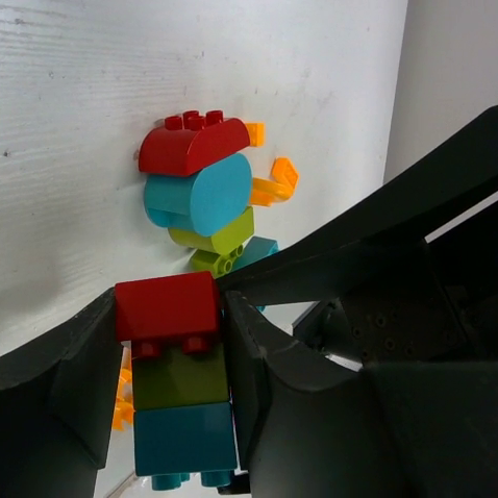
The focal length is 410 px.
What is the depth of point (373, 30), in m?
0.479
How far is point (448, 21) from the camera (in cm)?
58.9
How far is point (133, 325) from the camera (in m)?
0.127
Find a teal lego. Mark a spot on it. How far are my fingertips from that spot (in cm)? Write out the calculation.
Where the fingertips would meet: at (181, 298), depth ≈ 14.9 cm
Teal lego: at (184, 440), depth ≈ 12.2 cm
Ahead = object depth - fingertip depth = 12.2 - 14.9 = -2.7 cm
Right of the fingertips ≈ 0.2 cm
Down from the fingertips ≈ 4.0 cm
Total distance = √(ahead² + right² + down²) = √((-2.7)² + 0.2² + 4.0²) = 4.8 cm
